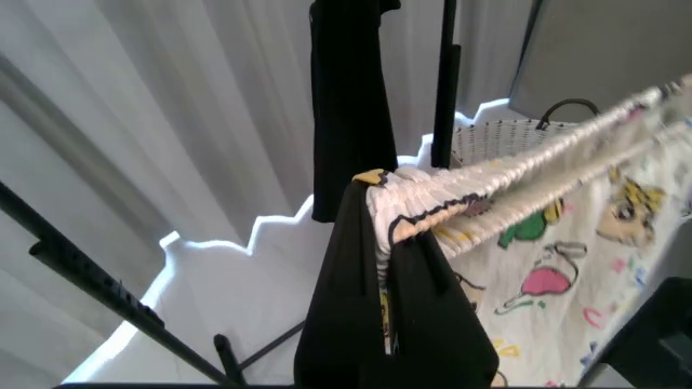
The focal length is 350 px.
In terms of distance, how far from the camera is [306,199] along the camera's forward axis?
128.0 centimetres

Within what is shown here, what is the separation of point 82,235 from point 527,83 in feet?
5.84

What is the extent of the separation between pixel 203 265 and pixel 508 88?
1.54m

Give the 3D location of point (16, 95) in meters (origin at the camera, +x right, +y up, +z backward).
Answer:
(-0.648, 0.198, -0.693)

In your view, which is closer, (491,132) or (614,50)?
(491,132)

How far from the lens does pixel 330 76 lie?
55.1 centimetres

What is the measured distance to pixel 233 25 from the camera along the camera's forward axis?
80.5 centimetres

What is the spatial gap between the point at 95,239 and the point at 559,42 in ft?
5.84

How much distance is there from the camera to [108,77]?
2.453 feet

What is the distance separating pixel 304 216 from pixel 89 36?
81.9 centimetres

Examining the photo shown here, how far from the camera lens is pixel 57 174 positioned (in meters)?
0.81

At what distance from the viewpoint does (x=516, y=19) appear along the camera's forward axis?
1382 mm

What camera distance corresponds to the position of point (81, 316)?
3.496 feet

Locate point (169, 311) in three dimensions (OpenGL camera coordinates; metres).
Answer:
(-0.563, -0.377, -1.132)

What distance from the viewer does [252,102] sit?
3.071 ft

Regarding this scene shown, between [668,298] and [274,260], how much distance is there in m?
1.01

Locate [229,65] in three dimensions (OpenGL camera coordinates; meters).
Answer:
(-0.276, 0.315, -0.852)

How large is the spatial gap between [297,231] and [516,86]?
122.9 centimetres

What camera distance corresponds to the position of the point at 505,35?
1.41m

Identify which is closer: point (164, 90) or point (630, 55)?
point (164, 90)
